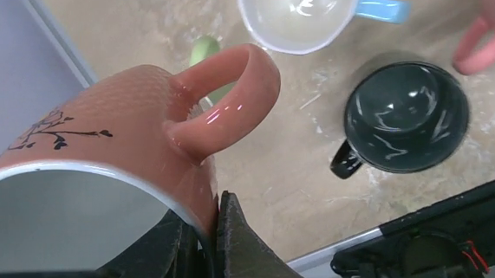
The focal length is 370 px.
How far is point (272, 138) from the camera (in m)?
0.417
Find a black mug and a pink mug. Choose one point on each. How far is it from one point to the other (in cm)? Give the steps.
Black mug: pixel (406, 113), depth ~ 35.3 cm
Pink mug: pixel (107, 164), depth ~ 9.7 cm
Offset in the image plane ~ 20.2 cm
Depth offset = 35.3 - 9.7 = 25.6 cm
Total distance = sqrt(offset in the image plane**2 + depth offset**2) = sqrt(20.2**2 + 25.6**2) = 32.6 cm
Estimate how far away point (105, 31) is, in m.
0.439
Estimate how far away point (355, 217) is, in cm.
41.8
